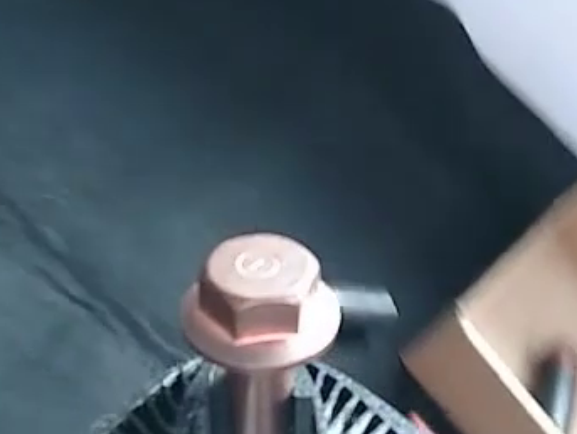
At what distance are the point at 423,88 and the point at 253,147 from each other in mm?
127

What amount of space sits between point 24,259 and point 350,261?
5.21 inches

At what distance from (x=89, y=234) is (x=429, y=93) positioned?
0.708 ft

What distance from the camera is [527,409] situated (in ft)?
0.940

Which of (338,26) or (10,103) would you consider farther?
(338,26)

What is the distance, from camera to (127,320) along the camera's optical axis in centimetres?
25.2

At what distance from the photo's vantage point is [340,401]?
11.5cm

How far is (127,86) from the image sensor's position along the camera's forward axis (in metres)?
0.302

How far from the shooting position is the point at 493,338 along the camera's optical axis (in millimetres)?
333

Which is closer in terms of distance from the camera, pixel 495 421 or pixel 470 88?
pixel 495 421

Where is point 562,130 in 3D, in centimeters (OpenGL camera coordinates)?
(16.3, 5.1, -45.2)

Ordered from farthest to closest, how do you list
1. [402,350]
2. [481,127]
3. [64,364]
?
[481,127] > [402,350] > [64,364]

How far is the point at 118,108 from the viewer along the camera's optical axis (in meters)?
0.295

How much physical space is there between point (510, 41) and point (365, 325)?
0.717 ft

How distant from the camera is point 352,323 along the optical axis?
305 millimetres

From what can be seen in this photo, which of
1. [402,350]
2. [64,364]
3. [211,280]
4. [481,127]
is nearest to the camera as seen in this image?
[211,280]

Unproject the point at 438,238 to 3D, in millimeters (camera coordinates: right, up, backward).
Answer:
(71, -10, -359)

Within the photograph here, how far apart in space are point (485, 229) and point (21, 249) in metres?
0.228

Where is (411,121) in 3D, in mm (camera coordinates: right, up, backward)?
(62, 48, -386)

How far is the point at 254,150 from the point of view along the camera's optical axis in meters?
0.319

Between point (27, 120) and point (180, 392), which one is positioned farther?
point (27, 120)

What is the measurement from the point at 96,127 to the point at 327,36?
0.143 m

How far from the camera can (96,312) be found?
0.247 meters
